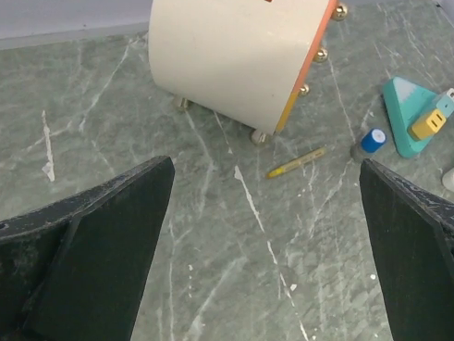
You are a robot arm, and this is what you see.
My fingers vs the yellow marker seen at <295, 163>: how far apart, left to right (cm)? right: 2.0
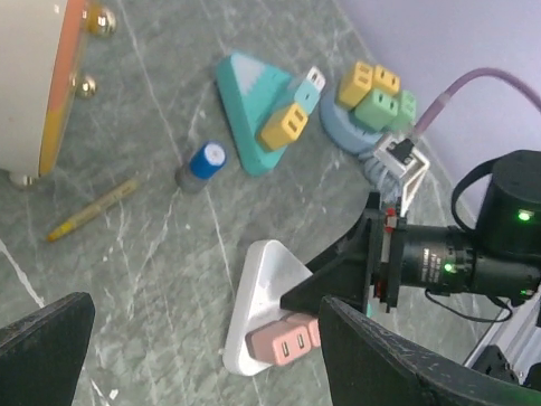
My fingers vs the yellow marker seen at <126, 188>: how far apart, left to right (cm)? left: 9.6
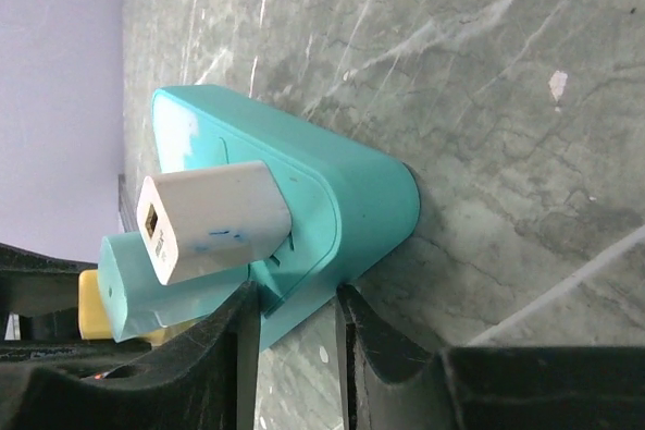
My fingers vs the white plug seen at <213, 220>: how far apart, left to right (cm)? left: 2.5
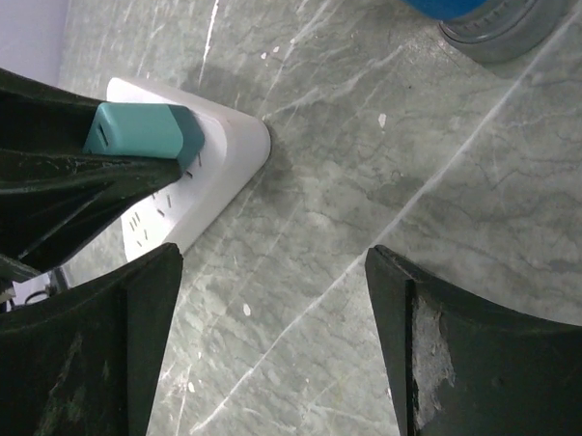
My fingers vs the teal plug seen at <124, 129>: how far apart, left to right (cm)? left: 6.8
